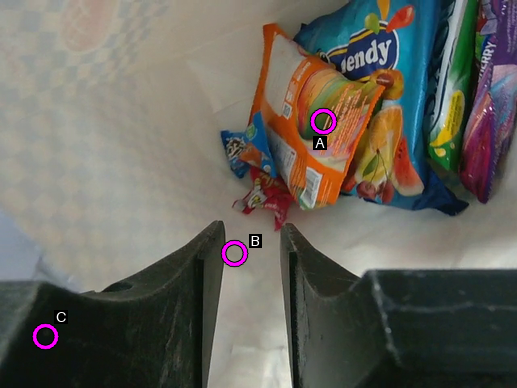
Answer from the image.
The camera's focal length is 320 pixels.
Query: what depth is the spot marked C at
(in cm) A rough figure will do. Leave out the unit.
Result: 4
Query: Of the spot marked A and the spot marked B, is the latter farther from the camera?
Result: yes
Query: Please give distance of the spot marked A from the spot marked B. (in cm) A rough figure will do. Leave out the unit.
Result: 20
